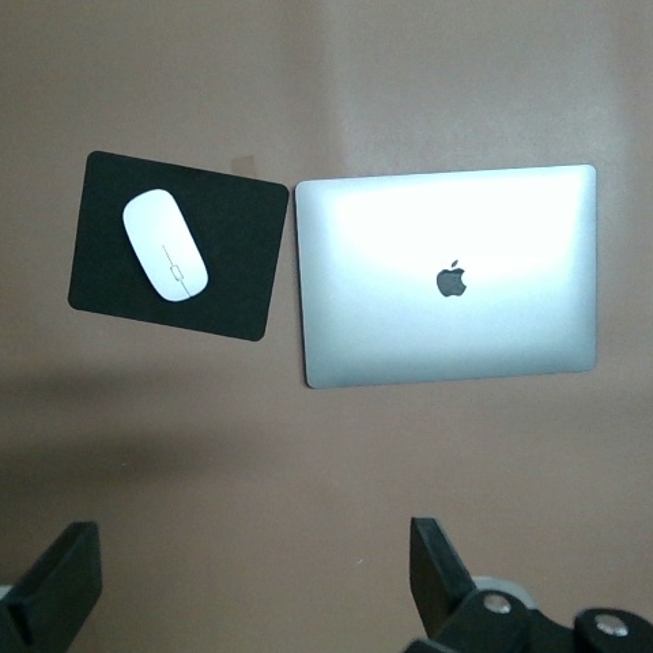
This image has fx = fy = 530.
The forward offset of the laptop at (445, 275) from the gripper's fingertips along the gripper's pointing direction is 38.0 cm.
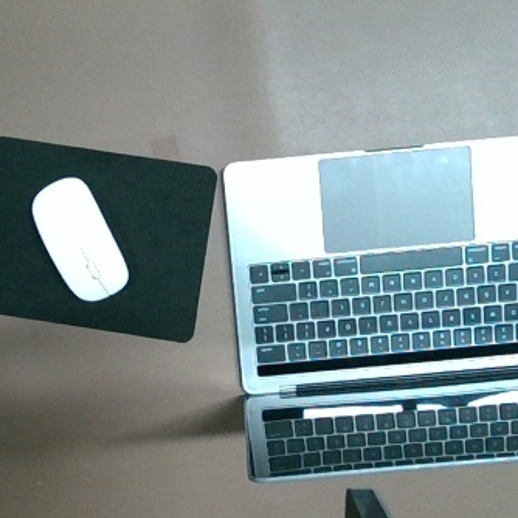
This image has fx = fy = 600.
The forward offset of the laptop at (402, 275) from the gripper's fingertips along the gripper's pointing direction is 37.7 cm.
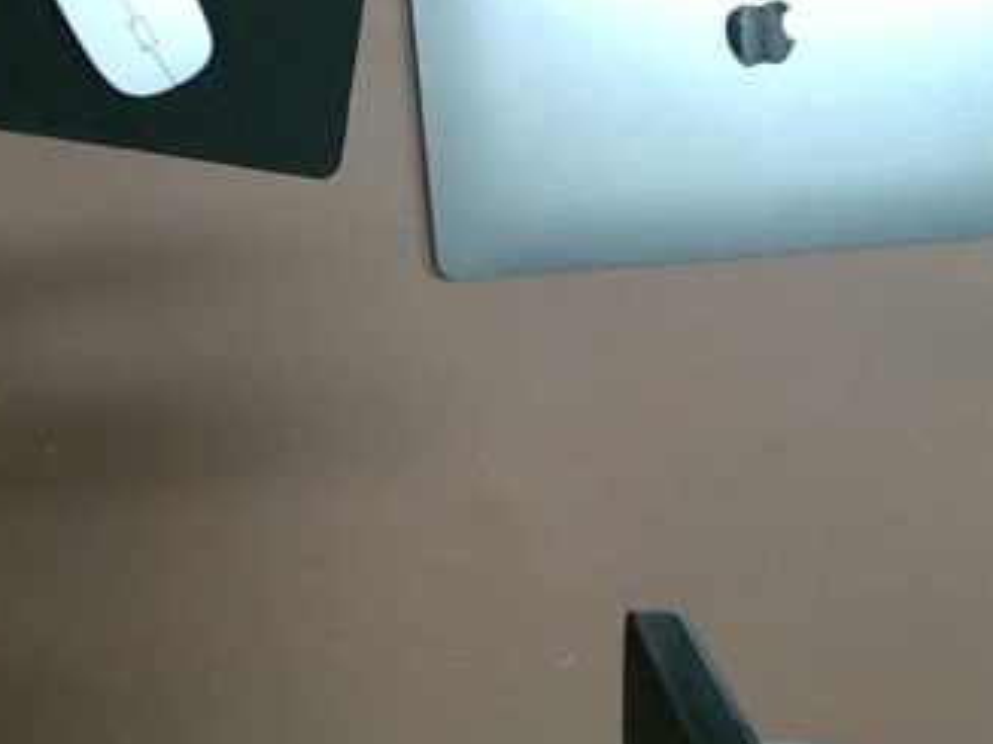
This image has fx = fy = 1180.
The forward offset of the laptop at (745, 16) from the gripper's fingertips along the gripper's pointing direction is 37.0 cm.
